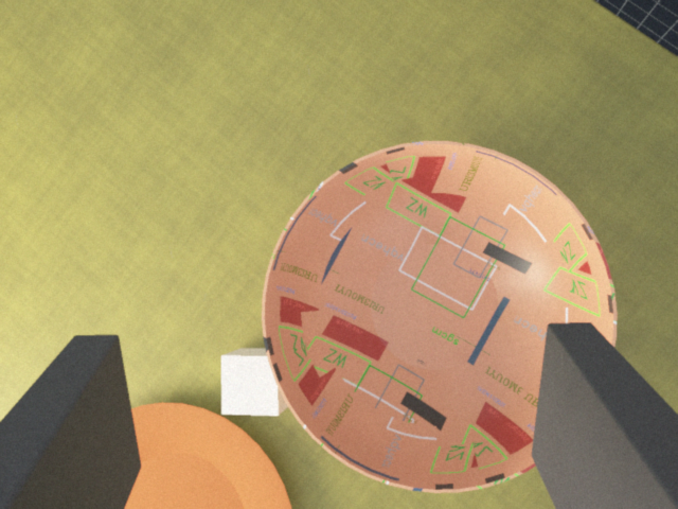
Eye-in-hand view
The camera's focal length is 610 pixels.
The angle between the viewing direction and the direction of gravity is 10 degrees.
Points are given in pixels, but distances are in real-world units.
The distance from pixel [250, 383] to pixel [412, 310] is 13.3cm.
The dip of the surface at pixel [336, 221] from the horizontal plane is 54 degrees.
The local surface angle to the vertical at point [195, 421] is 72 degrees.
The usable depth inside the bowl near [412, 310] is 8.6cm.
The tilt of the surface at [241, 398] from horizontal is 0 degrees.
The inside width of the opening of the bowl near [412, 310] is 21.3cm.
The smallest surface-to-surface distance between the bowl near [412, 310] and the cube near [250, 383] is 1.7cm.
